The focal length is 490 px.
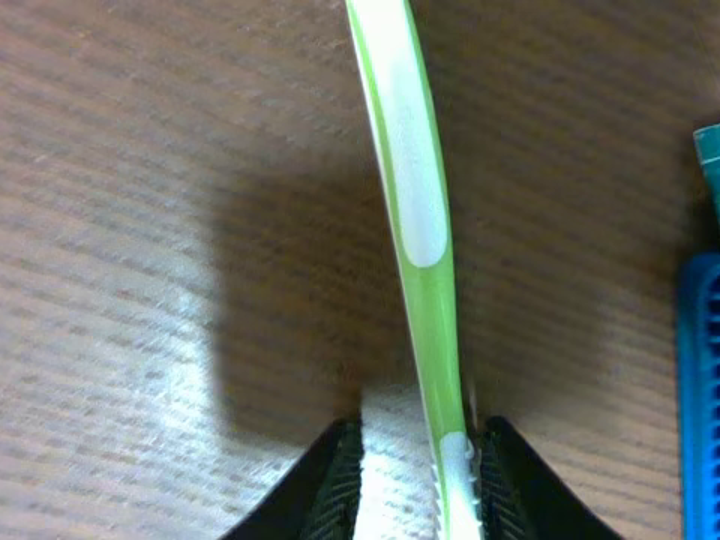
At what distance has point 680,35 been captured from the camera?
0.08 metres

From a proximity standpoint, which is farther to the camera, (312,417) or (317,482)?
(312,417)

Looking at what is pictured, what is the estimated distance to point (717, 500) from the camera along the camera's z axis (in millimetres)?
92

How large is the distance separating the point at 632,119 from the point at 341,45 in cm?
5.3

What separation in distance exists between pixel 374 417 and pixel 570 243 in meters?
0.05

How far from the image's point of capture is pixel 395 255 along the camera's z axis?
3.51 inches

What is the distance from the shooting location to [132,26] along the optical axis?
8.0 centimetres

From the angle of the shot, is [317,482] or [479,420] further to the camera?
[479,420]

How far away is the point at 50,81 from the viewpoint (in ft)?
0.27

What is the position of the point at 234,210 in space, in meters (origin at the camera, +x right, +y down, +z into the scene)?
(-0.021, -0.010, 0.087)

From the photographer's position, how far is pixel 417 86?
7.8 cm

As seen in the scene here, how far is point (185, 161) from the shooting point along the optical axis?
85 millimetres

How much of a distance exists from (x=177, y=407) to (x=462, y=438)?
0.06 m

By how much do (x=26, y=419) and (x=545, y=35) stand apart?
11.7 cm

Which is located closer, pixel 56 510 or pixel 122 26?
pixel 122 26

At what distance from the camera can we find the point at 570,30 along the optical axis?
8.0cm

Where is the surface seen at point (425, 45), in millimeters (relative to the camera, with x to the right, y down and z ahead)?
(11, -38, 81)

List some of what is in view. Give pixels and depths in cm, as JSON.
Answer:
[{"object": "green handle", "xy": [417, 179], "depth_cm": 8.1}]
